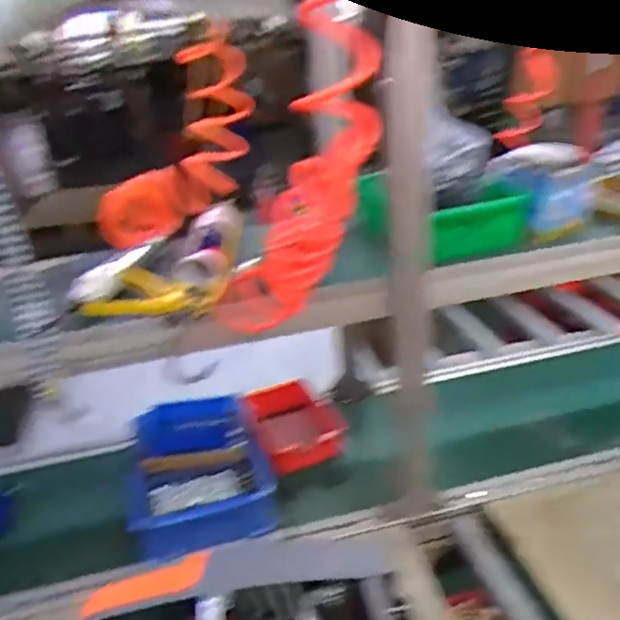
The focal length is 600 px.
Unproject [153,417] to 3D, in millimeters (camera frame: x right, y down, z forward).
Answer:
(-286, 197, 1106)

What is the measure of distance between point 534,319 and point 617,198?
2.760 ft

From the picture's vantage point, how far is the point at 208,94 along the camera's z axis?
3.555 feet

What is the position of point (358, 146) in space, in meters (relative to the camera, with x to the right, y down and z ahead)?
(0.052, -0.177, 0.651)

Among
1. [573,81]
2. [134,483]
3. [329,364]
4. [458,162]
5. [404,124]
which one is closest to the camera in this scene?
[404,124]

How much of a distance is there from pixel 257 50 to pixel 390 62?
52.2cm

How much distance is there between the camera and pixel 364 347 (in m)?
1.248

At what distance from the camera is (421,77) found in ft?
2.248

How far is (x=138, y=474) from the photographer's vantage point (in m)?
0.982

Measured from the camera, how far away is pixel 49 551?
101.1cm

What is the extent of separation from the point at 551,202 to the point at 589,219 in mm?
89

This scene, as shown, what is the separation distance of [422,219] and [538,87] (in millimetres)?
1325

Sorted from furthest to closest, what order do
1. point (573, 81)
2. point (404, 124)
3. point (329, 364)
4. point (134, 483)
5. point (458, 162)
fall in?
point (573, 81), point (329, 364), point (134, 483), point (458, 162), point (404, 124)

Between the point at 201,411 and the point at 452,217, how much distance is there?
0.617 m

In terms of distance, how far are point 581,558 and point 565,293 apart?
3.103 ft

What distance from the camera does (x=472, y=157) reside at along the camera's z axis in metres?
0.855

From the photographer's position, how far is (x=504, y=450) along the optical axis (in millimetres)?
1143

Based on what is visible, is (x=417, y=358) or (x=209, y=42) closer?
(x=417, y=358)

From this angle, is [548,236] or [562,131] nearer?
[548,236]

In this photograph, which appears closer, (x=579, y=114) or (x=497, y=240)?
(x=497, y=240)

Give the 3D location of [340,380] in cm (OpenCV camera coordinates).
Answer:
(6.4, 14.8, 126.4)

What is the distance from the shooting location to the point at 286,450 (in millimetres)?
1028

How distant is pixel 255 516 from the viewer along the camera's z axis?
3.159ft
